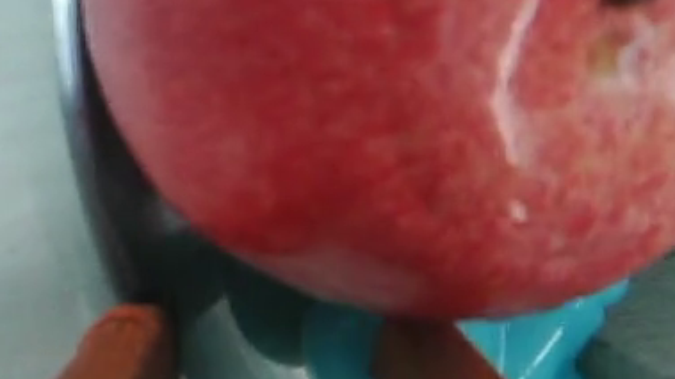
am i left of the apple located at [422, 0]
Yes
